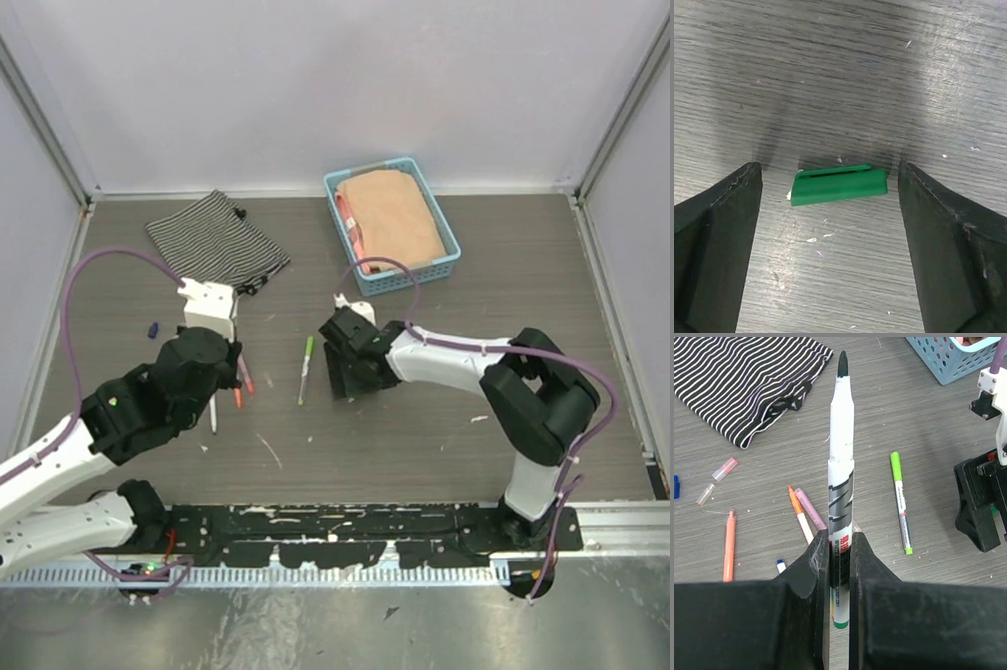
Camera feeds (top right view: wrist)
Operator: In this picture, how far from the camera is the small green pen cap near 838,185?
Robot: Approx. 5.7 inches.
